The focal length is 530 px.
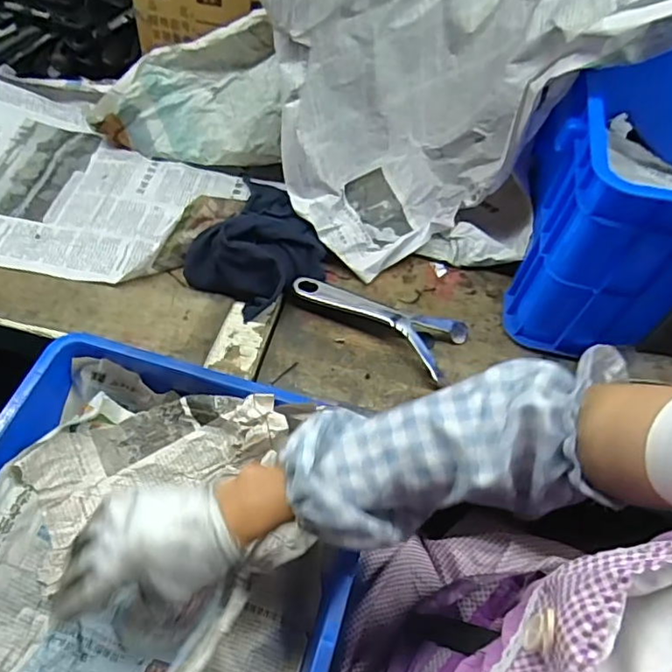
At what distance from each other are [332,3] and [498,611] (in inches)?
23.44

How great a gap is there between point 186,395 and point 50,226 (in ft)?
1.024

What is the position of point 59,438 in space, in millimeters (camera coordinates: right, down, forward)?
(-268, 101, 479)

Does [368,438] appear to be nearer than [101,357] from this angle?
Yes

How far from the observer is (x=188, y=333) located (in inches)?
22.90

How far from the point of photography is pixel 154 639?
0.408 m

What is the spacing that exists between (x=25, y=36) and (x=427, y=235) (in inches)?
26.54

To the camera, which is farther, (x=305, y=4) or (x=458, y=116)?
(x=458, y=116)

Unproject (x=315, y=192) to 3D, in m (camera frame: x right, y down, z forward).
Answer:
(-0.029, -0.159, 0.652)

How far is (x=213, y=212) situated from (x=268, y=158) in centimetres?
13.0

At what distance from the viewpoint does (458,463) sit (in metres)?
0.373

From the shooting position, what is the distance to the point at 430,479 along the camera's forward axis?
0.373 m

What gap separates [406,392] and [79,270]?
40.6 cm

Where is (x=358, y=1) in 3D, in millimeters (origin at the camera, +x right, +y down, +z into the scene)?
(15, -320, 589)

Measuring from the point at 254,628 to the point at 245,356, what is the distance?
0.891 feet

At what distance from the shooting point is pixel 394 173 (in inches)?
27.84

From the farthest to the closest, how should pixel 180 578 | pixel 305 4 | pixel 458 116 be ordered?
pixel 458 116, pixel 305 4, pixel 180 578

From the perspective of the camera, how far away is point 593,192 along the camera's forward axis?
49.5cm

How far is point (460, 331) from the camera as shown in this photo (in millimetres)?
613

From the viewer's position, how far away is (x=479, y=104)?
667mm

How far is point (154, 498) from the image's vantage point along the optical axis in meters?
0.379

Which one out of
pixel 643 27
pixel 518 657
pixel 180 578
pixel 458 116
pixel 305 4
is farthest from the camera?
pixel 458 116

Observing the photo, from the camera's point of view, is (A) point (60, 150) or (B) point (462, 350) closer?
(B) point (462, 350)
